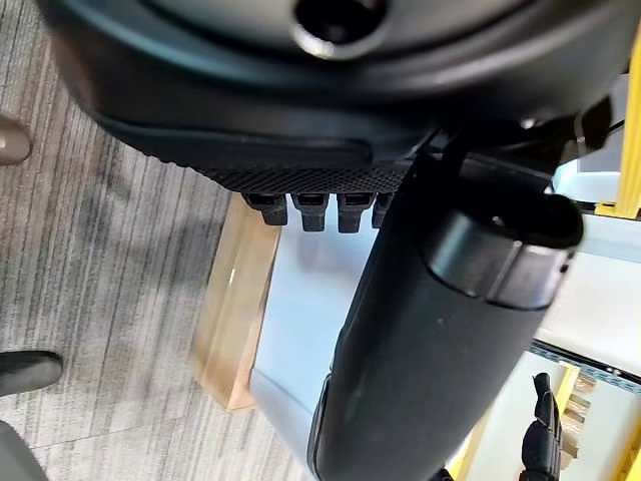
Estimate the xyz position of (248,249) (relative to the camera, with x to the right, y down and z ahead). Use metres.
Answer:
(-0.169, -0.005, 0.593)

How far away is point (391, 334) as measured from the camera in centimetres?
6.1

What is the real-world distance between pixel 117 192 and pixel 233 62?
583 mm

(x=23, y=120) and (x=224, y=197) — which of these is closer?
(x=23, y=120)

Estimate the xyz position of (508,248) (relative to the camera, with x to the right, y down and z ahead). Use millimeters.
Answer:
(28, -1, 48)

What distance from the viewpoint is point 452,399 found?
0.064m

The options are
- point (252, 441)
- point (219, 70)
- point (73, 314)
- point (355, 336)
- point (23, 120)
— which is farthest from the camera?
point (252, 441)

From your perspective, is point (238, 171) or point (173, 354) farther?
point (173, 354)

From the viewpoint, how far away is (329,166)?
62 millimetres

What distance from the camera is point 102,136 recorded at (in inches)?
18.70

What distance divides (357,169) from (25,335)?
65.6 cm

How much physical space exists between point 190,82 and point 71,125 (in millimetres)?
575

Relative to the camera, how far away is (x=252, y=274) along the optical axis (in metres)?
0.573

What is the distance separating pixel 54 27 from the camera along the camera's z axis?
4.2 centimetres

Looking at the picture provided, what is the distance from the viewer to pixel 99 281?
521 millimetres

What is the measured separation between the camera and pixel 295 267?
510 mm

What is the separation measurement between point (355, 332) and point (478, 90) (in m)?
0.051

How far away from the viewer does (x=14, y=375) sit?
457 millimetres

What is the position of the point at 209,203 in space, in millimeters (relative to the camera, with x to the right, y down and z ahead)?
(-246, -94, 596)

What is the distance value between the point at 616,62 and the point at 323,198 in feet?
0.338

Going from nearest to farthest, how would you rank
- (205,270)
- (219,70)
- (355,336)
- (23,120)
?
(219,70)
(355,336)
(23,120)
(205,270)

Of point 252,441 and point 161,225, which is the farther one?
point 252,441

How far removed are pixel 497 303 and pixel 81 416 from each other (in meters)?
0.761
